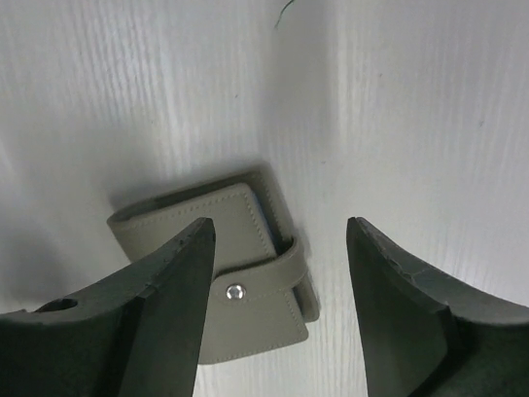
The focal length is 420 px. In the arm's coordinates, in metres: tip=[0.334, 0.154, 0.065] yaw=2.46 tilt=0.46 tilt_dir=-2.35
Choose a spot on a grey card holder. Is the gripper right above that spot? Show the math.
Grey card holder: pixel (261, 309)
Spot straight below the gripper: (274, 161)
Error right in the picture ~ -0.008 m
Error up in the picture ~ -0.077 m
Picture right, in the arm's axes = (cos(yaw), sin(yaw)) = (cos(2.46), sin(2.46)) = (-0.777, 0.630)
Picture up, in the arm's axes = (-sin(yaw), cos(yaw)) = (-0.630, -0.777)
Move = error right * picture right + error up * picture up = -0.008 * (-0.777, 0.630) + (-0.077) * (-0.630, -0.777) = (0.055, 0.055) m
New position = tip + move = (0.334, 0.154) + (0.055, 0.055) = (0.389, 0.209) m
Distance to move = sqrt(0.055**2 + 0.055**2) = 0.078 m
Lined up (within 0.02 m)? 0.078 >= 0.02, so no
